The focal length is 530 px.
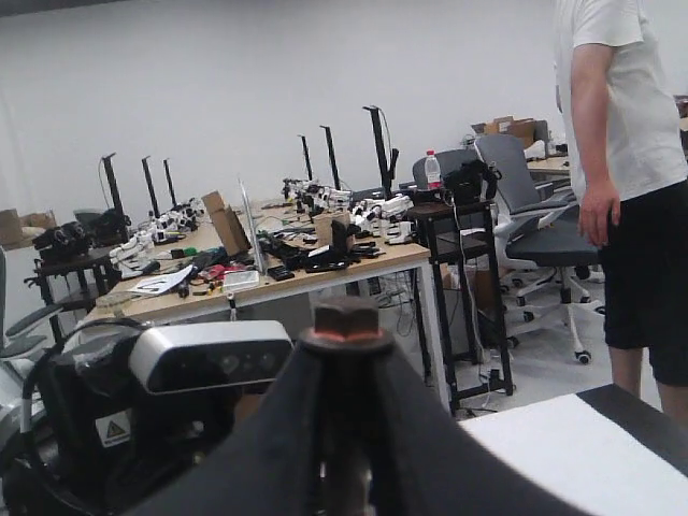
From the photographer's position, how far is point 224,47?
4316mm

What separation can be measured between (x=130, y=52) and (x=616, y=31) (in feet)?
12.68

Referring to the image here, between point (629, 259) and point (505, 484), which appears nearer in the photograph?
point (505, 484)

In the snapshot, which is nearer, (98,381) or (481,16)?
(98,381)

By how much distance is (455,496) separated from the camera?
0.06 m

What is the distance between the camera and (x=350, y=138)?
4.60 metres

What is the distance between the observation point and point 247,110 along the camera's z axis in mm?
4429

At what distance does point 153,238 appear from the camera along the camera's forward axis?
2650mm

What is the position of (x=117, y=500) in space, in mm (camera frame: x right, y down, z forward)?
(-108, 126, 252)

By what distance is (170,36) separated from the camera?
4235 millimetres

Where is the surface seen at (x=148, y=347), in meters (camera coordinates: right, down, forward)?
(-0.089, 0.052, 0.241)

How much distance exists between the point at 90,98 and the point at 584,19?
392.0 centimetres

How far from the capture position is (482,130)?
4761mm

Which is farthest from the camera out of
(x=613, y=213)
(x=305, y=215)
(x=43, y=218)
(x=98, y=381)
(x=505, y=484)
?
(x=43, y=218)

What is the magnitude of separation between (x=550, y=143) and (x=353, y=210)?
2946mm

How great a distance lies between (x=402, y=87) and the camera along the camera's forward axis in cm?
461.0

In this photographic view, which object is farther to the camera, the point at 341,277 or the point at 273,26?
the point at 273,26

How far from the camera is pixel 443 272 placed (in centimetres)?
263.5

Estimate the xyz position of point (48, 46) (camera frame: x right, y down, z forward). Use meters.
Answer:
(-2.295, -1.449, 4.110)

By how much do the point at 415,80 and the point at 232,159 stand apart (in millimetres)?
1728

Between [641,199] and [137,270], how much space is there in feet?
6.37

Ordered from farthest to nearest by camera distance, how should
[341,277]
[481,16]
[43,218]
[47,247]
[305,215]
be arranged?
[481,16] → [43,218] → [305,215] → [47,247] → [341,277]

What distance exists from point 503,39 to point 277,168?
2274mm
